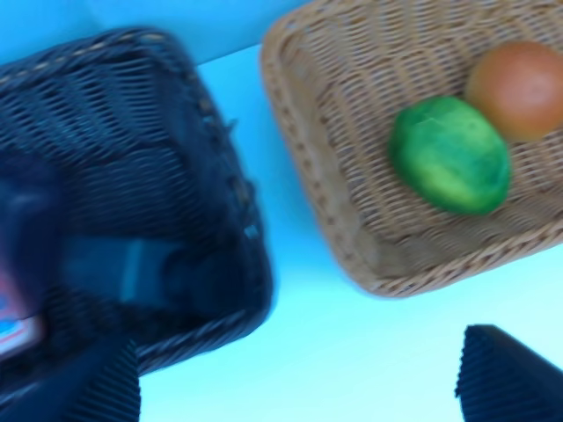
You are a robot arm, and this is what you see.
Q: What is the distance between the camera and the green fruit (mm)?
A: 320 mm
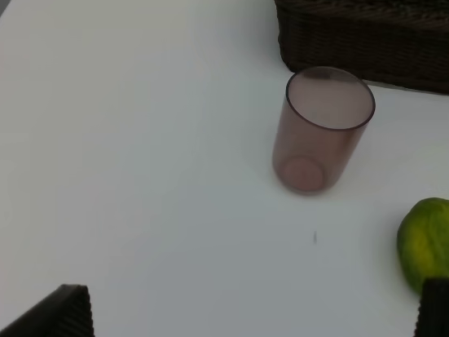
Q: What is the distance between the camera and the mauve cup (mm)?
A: 406 mm
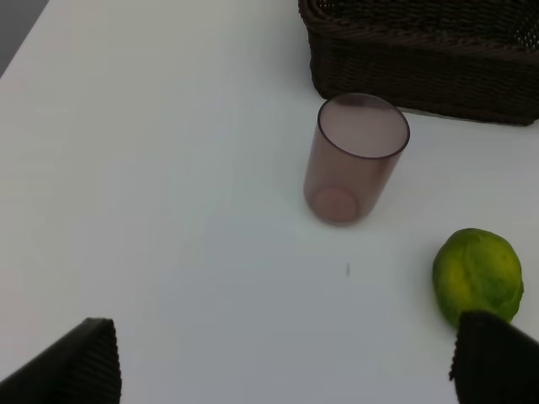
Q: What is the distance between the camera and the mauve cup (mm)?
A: 405 mm
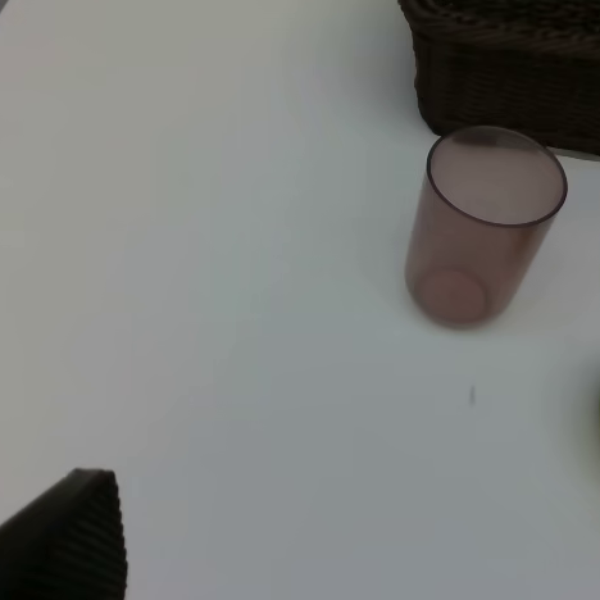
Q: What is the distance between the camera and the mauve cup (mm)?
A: 406 mm
